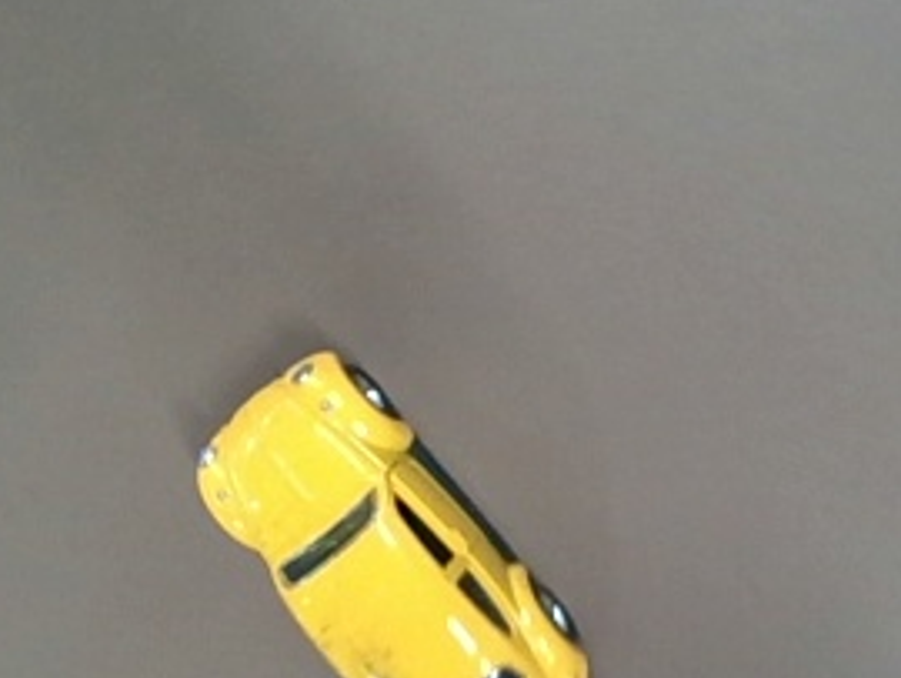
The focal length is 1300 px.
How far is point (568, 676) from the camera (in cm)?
30.2
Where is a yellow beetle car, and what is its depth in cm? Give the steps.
Position in the image: (395, 572)
Edges: (310, 640), (471, 505)
Size in pixels = sqrt((471 - 310)^2 + (640 - 505)^2) = 210 px
True size ≈ 4.9 cm
Distance from the camera = focal length * true size / size in pixels = 1300 * 4.9 / 210 = 30.3 cm
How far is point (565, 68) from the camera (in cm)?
29.3
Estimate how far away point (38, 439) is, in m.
0.327
